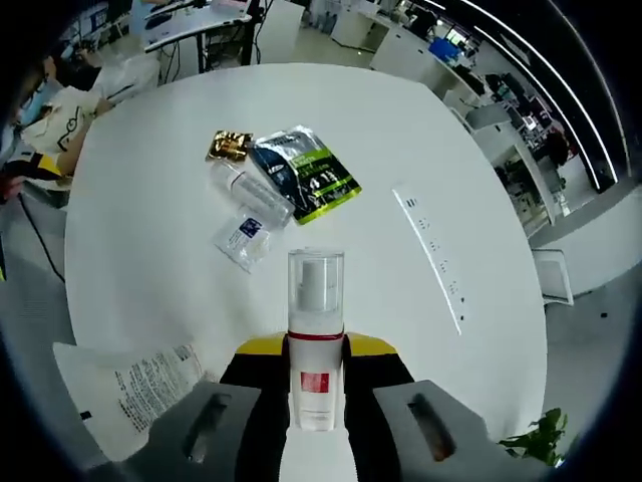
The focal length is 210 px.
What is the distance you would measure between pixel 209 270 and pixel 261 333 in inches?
3.73

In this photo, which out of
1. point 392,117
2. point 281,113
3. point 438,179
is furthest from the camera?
point 392,117

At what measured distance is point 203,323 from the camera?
0.202 meters

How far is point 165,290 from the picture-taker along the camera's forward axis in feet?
0.656

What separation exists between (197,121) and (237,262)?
0.272m

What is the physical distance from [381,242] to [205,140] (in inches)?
12.62

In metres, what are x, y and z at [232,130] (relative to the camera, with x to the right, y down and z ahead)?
(-0.142, -0.186, 0.299)

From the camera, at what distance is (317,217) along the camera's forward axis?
0.284 meters

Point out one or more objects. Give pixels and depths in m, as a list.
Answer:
- pump bottle (315, 346): 0.096 m

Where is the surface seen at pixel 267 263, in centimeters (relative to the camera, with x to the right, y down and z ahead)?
(-5.9, 2.6, 24.6)

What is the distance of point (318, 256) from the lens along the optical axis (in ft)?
0.320

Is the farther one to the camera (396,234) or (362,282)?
(396,234)

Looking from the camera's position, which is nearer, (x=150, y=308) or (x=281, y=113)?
(x=150, y=308)

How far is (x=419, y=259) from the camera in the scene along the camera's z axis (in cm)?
31.0

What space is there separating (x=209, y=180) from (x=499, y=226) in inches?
27.19

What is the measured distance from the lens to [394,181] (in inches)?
13.84

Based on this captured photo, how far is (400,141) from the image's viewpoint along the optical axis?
15.93 inches

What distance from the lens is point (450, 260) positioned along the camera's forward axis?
33.1cm
